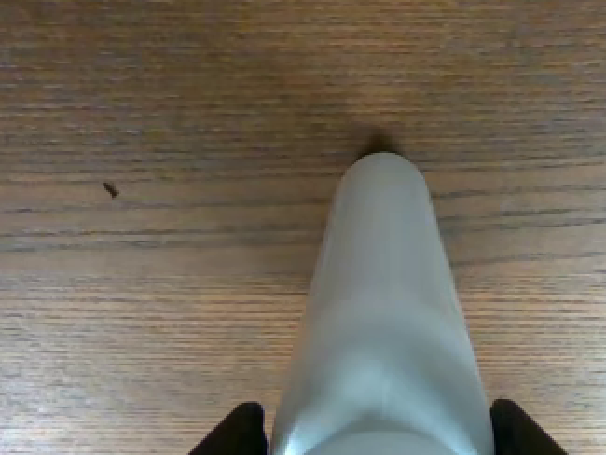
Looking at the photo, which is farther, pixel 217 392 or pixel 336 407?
pixel 217 392

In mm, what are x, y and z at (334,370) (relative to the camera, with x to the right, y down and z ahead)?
(5, 21, 88)

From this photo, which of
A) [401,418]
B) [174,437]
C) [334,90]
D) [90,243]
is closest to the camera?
[401,418]

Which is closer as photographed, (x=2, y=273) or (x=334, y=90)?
(x=334, y=90)

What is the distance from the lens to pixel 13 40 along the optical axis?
162 millimetres

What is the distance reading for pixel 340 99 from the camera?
0.16 metres

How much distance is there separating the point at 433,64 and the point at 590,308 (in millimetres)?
87

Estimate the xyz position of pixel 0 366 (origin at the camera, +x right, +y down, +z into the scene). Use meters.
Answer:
(-0.091, 0.042, 0.196)

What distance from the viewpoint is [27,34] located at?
162 millimetres

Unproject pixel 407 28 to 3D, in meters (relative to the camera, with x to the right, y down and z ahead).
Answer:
(0.027, -0.051, 0.152)

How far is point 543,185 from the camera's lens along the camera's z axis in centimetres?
16.2

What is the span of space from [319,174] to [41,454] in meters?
0.13

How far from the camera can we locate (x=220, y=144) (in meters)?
0.17

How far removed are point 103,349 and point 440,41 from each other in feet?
0.44

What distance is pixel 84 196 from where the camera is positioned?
0.17 meters

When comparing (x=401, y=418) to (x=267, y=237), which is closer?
(x=401, y=418)

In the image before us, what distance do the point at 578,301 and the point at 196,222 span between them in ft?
0.38

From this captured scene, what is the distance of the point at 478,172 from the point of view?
0.16 m

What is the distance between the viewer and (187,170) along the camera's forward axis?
0.17m

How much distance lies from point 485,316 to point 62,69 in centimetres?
13.5

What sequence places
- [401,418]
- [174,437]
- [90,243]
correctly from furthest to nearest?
[174,437]
[90,243]
[401,418]

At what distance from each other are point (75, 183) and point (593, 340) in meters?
0.16

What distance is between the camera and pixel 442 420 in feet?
0.26
